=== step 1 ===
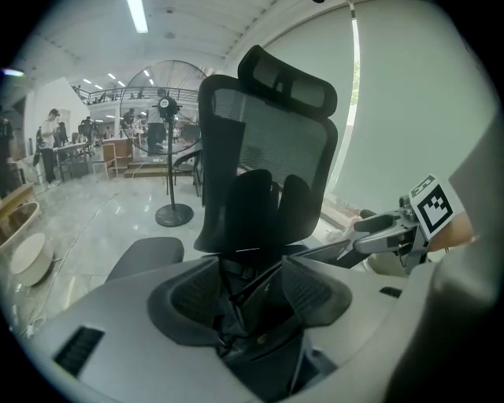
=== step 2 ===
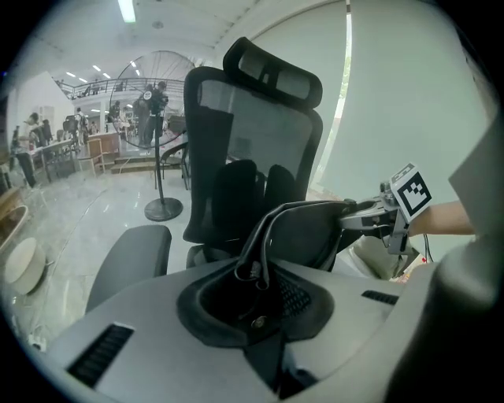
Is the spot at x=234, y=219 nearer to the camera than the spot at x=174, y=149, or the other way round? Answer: spot at x=234, y=219
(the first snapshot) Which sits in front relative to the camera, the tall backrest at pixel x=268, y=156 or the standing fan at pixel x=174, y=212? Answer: tall backrest
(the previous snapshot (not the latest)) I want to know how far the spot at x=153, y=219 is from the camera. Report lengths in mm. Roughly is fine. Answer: 1088
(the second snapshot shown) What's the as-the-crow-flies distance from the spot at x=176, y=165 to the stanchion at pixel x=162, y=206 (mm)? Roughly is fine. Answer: 678
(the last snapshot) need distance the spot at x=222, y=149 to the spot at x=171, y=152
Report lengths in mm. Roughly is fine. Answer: 1412
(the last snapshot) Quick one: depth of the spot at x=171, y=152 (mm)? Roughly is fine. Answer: 1285
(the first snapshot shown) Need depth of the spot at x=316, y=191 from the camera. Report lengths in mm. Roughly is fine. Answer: 440
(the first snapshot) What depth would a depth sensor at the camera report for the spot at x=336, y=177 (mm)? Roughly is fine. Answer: 773
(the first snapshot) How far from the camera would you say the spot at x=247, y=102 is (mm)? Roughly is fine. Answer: 284
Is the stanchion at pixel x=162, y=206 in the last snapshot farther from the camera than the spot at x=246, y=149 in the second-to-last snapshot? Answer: Yes.
